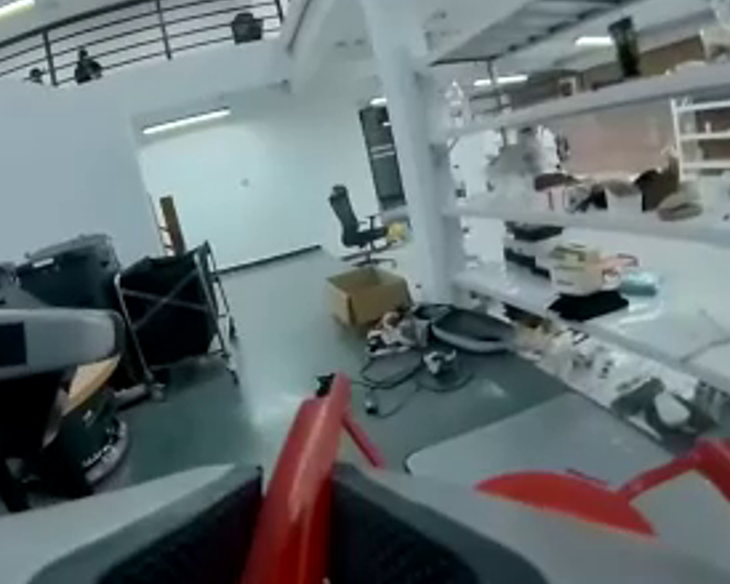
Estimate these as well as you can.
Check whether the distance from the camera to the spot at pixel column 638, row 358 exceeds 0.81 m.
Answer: yes
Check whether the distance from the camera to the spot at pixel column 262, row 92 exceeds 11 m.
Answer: no
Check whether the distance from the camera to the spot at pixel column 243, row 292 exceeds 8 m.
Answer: no
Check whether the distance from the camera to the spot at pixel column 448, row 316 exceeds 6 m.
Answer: no
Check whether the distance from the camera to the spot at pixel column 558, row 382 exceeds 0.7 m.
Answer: yes
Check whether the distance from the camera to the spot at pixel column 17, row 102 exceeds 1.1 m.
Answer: yes
